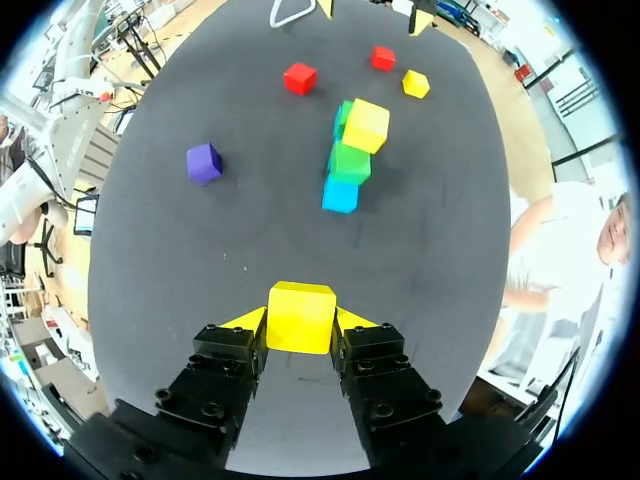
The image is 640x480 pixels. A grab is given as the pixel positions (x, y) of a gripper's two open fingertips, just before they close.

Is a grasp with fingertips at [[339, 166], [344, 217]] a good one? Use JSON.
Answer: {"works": false, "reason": "finger_hits_object"}

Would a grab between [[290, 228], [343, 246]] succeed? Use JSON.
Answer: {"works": false, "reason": "misses"}

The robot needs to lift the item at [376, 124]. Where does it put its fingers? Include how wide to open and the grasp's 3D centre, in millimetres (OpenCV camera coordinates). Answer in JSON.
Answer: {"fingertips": [[328, 140], [381, 158]], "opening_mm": 49, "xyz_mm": [42, -72, 169]}

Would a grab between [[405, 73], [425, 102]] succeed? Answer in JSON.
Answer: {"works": true}

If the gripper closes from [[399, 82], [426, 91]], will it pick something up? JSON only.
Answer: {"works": true}

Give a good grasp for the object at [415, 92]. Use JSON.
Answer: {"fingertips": [[393, 80], [431, 93]]}

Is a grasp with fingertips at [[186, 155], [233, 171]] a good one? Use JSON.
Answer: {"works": true}

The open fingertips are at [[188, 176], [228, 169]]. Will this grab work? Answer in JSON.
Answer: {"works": true}

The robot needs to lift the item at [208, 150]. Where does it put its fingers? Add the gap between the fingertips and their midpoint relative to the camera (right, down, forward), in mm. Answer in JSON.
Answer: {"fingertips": [[181, 171], [235, 160]], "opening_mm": 70, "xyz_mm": [-112, -75, 213]}

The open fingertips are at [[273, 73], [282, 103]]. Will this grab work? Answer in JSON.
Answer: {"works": false, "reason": "slips"}

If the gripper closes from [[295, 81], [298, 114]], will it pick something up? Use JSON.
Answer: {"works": false, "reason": "finger_hits_object"}

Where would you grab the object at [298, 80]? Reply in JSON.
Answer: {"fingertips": [[286, 67], [316, 102]]}

